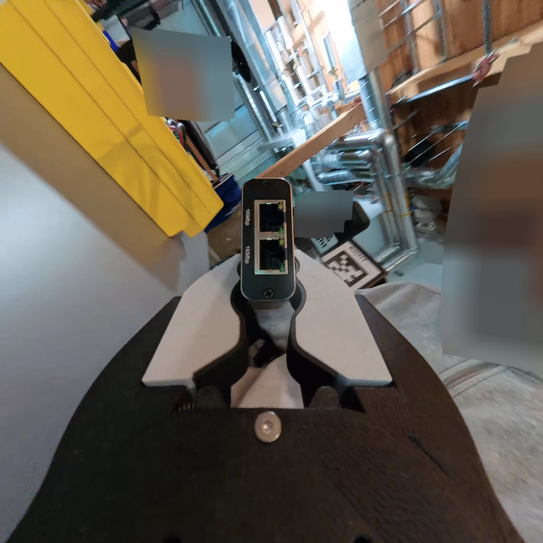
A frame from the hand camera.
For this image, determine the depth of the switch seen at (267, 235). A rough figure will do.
0.1m
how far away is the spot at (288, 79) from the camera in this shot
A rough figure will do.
3.9m
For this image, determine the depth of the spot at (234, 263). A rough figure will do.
0.1m
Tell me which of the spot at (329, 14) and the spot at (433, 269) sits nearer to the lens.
the spot at (329, 14)
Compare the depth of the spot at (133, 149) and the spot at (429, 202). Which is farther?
the spot at (429, 202)
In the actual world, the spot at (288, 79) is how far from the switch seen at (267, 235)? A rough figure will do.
5.0m
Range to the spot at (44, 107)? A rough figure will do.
0.3m
